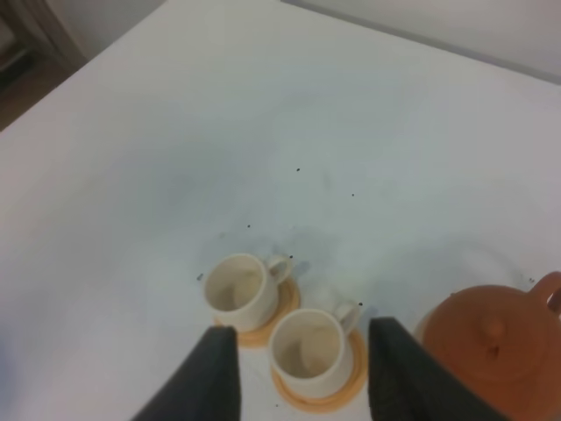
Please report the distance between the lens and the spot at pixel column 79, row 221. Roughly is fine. 576 millimeters
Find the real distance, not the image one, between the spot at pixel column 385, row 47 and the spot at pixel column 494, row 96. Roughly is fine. 144 millimeters
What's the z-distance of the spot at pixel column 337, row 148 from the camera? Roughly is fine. 523 millimeters
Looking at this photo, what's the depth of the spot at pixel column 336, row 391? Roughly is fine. 394 millimeters
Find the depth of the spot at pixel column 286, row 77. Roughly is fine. 616 millimeters
